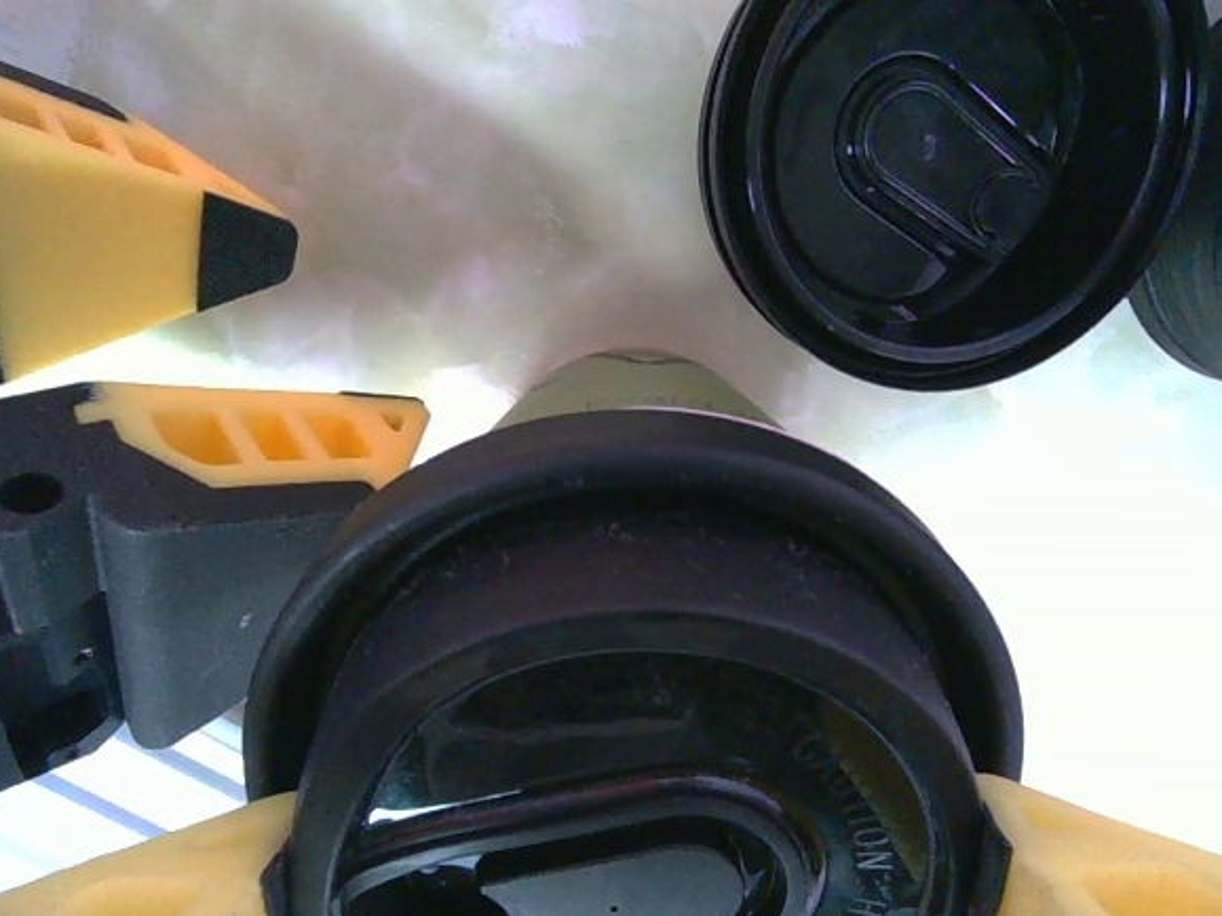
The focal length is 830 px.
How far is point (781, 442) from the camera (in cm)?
8.1
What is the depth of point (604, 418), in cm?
8.0
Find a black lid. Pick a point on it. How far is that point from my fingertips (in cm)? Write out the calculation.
Where the fingertips would meet: pixel (635, 829), depth: about 9.3 cm
Black lid: pixel (944, 180), depth: about 16.2 cm
Ahead = object depth - fingertip depth = 16.2 - 9.3 = 6.9 cm
Right of the fingertips: about 6.3 cm
Down from the fingertips: about -10.2 cm
Total distance = sqrt(ahead^2 + right^2 + down^2) = sqrt(6.9^2 + 6.3^2 + (-10.2)^2) = 13.8 cm
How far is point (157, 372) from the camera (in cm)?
19.8
